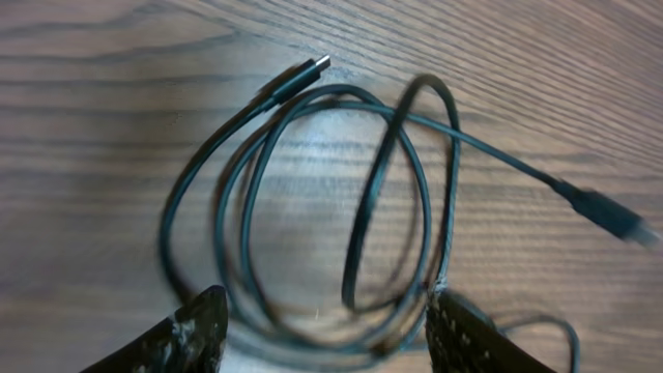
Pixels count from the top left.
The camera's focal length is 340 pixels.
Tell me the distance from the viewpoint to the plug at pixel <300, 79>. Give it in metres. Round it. 0.16 m
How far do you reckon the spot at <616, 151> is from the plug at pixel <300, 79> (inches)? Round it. 9 in
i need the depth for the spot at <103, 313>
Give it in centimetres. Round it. 14 cm
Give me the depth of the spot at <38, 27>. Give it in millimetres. 124 mm
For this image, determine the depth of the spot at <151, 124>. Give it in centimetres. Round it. 14 cm
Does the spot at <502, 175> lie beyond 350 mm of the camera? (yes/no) No
